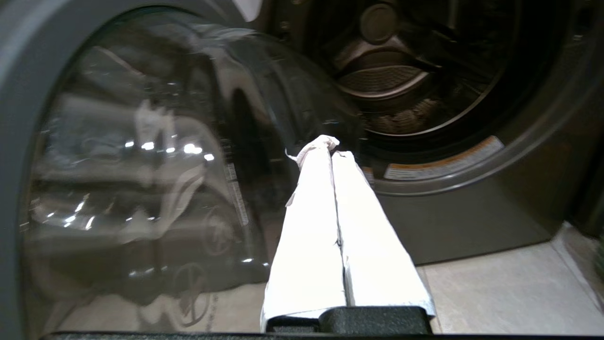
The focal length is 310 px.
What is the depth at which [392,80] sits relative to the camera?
1.018 m

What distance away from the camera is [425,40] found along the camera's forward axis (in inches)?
38.40

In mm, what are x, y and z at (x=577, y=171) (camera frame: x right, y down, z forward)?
(584, 0, 637)

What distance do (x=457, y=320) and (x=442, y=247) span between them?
0.551ft

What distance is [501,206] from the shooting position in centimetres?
68.5

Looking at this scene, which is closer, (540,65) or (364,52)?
(540,65)

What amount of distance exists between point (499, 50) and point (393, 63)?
15.27 inches

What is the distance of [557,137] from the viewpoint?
58.0 cm

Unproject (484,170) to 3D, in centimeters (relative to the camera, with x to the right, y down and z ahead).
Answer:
(38.3, -0.2, 63.2)

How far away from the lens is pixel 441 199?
2.195ft

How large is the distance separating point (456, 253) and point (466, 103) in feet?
1.254

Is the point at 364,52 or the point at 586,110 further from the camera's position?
the point at 364,52

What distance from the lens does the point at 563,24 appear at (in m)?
0.495

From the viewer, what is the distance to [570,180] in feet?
2.128

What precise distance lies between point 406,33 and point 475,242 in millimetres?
652

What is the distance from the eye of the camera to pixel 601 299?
2.173ft

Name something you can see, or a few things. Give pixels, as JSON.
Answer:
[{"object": "swung-open glass door", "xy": [141, 165]}]
